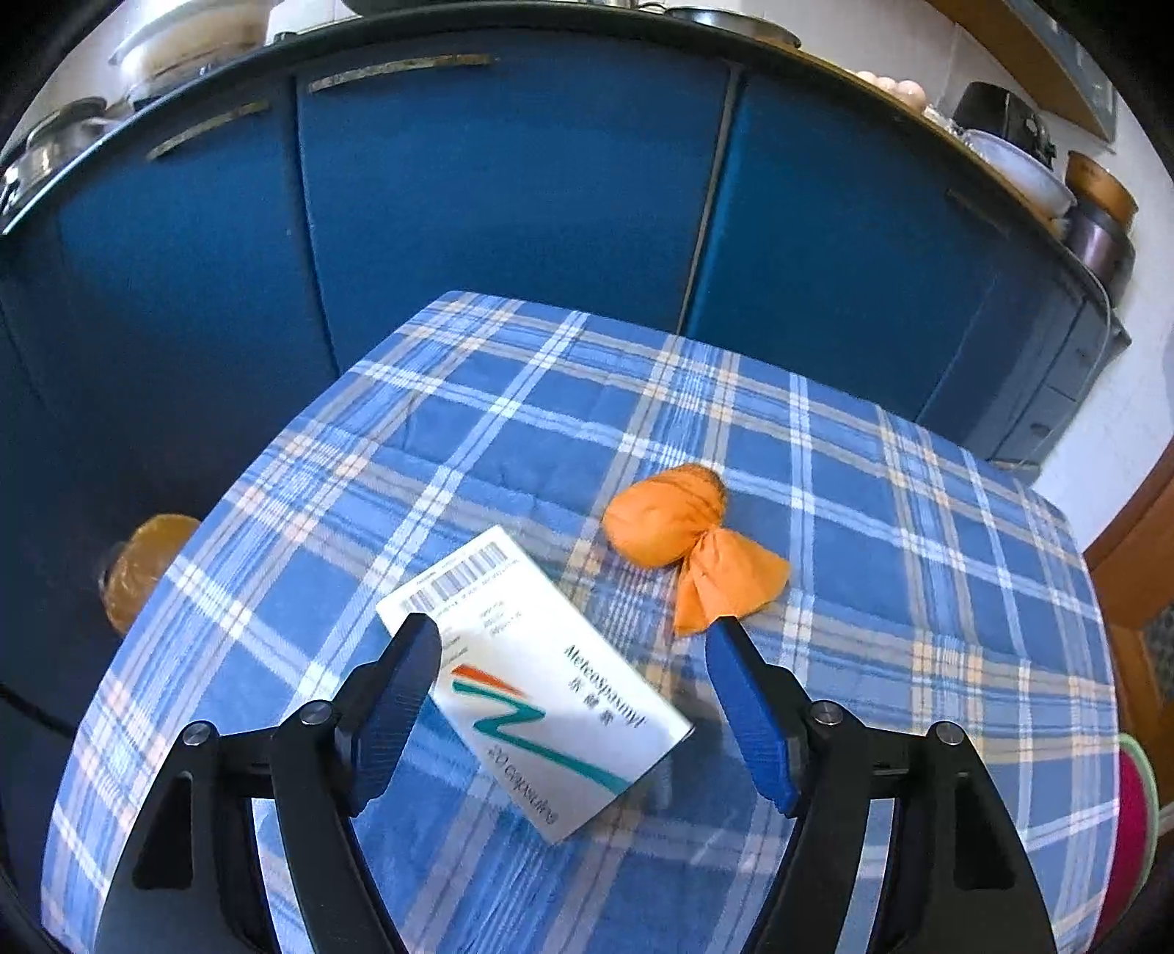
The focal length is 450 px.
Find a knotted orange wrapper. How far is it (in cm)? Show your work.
Pixel: (683, 529)
Endpoints: (644, 479), (746, 616)
Apparent size = sqrt((746 - 644)^2 + (616 - 479)^2) = 171 px
Real size: about 6.0 cm
Depth = focal length * real size / apparent size = 450 * 6.0 / 171 = 15.8 cm
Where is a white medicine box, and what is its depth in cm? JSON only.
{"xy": [544, 683], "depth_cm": 11.8}
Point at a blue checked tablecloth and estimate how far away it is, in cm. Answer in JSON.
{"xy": [514, 412], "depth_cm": 22.0}
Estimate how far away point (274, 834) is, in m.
0.09
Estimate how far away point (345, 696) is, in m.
0.07
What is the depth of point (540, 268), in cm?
38.7
